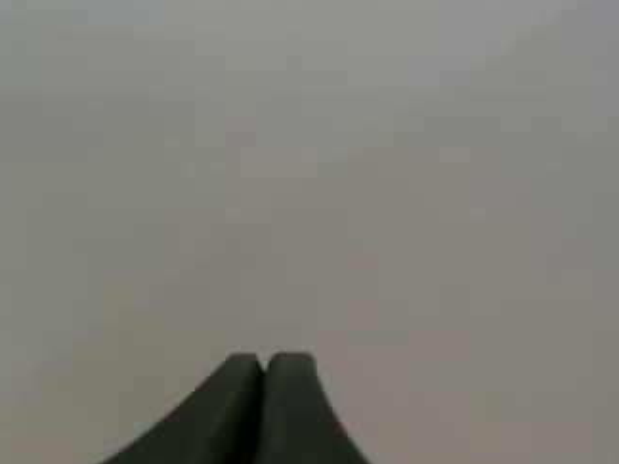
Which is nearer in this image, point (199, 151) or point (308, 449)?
point (308, 449)

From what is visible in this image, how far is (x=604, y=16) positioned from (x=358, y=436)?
299 mm

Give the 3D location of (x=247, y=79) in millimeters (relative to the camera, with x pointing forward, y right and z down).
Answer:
(379, -32, -79)

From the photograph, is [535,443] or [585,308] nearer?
[585,308]

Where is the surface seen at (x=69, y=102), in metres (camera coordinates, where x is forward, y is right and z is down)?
(0.394, -0.126, -0.069)

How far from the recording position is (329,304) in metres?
0.442

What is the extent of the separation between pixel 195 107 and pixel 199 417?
1.022ft

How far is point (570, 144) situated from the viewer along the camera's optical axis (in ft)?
1.247

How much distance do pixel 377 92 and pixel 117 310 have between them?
8.18 inches

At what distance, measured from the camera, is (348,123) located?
38.6 centimetres

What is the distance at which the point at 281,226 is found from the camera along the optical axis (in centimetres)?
41.8

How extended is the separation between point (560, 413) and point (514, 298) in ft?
0.307

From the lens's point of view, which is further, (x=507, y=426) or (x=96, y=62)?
(x=507, y=426)

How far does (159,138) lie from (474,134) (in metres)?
0.167

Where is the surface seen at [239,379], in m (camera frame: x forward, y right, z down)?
(0.108, -0.010, 0.021)

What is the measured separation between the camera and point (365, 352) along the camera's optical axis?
0.457 m

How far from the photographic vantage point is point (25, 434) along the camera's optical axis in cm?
51.5

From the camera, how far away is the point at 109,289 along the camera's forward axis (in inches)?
17.74

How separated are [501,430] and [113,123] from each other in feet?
0.997

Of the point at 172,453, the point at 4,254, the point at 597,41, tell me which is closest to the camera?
the point at 172,453

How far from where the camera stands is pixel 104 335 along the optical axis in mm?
468

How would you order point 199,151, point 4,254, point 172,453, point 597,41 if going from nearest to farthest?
point 172,453, point 597,41, point 199,151, point 4,254

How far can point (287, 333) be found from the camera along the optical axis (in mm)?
455
